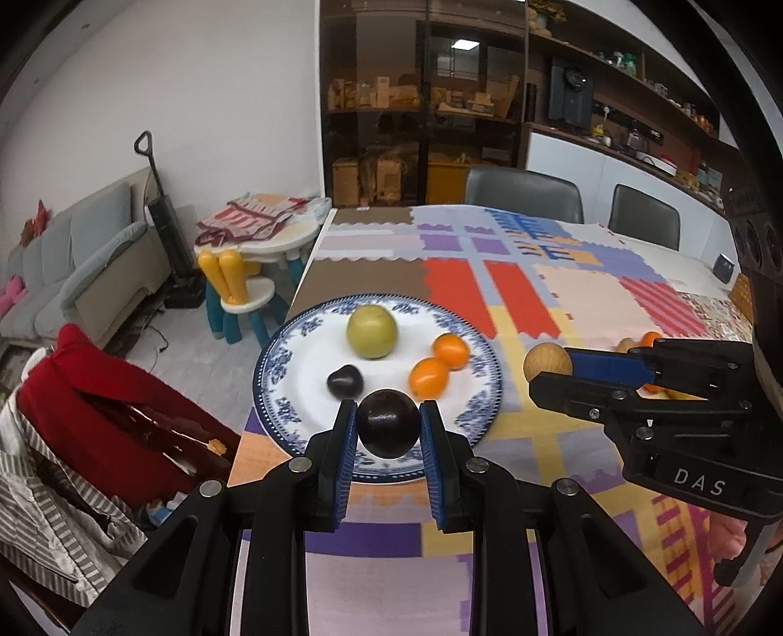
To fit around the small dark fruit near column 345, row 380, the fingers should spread 29 mm.
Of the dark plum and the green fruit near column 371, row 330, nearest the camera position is the dark plum.
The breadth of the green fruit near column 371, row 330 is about 46 mm.
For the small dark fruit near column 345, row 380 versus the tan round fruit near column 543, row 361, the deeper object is the small dark fruit.
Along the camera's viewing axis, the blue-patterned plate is 259 mm out.
